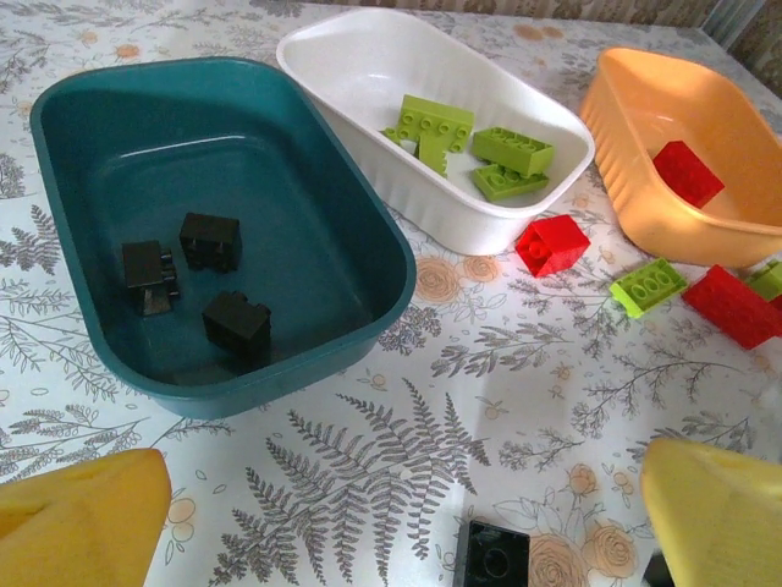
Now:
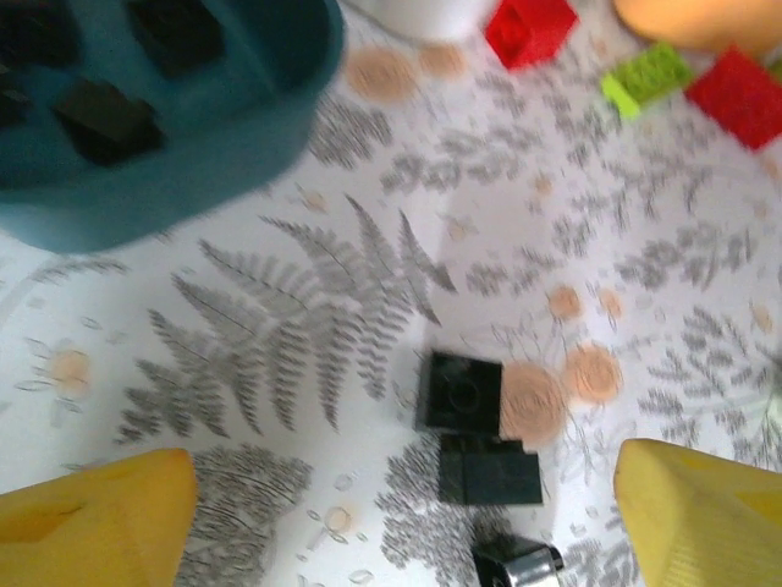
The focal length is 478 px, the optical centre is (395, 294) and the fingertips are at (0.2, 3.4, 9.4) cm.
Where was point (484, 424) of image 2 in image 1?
out of view
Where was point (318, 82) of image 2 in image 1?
[397, 310]
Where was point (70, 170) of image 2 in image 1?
[199, 351]
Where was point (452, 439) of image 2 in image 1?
out of view
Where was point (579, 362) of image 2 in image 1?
[597, 536]
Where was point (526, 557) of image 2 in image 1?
out of view
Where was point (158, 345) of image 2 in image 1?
[250, 498]
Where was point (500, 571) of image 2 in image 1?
out of view
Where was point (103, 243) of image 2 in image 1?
[222, 414]
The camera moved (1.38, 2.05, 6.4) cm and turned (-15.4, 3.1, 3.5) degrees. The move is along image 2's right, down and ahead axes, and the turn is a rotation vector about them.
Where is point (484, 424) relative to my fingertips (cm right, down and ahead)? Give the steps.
In image 1: out of view, so can't triangulate
Depth by eye ≈ 18.9 cm
Right of the camera = (x − centre x) × depth / focal length = (484 − 395) × 18.9 / 478 = 3.5 cm
Down from the camera = (y − centre y) × depth / focal length = (424 − 294) × 18.9 / 478 = 5.1 cm
Offset = (right, down, depth) − fingertips = (3.5, 5.1, 18.9) − (0.2, 3.4, 9.4) = (3.3, 1.7, 9.5) cm
Between the fingers? no
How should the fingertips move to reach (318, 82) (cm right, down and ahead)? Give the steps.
In image 1: (397, 310)
Lens distortion: small
With the camera's turn undone = (397, 310) rotated by (15.4, -3.1, -3.5) degrees = (368, 180)
Shift in y = 180 − 82 = 98 px
Pixels from centre = 180 − 294 = -114 px
Depth = (focal length × move down − pixels from centre × move ahead) / shift = (478 × 2.05 − (-114) × 6.4) / 98 = (979.9 − (-729.6)) / 98 = 1709.5 / 98 = 17.4 cm
Right of the camera = (x − centre x) × depth / focal length = (318 − 395) × 17.4 / 478 = -2.8 cm
Down from the camera = (y − centre y) × depth / focal length = (82 − 294) × 17.4 / 478 = -7.7 cm
Offset = (right, down, depth) − fingertips = (-2.8, -7.7, 17.4) − (0.2, 3.4, 9.4) = (-3.0, -11.1, 8.0) cm
Between the fingers? no
